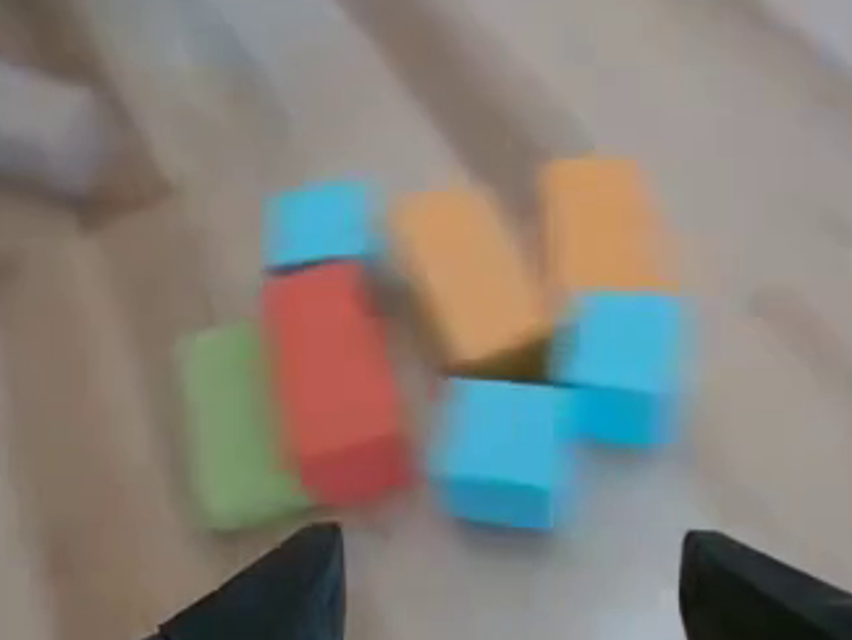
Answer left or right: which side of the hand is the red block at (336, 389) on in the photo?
left
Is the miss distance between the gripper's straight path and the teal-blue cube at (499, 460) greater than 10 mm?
yes
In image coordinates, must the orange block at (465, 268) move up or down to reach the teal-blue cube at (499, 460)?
down
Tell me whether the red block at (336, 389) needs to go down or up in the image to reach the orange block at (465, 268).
up
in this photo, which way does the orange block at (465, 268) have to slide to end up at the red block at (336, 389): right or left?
left
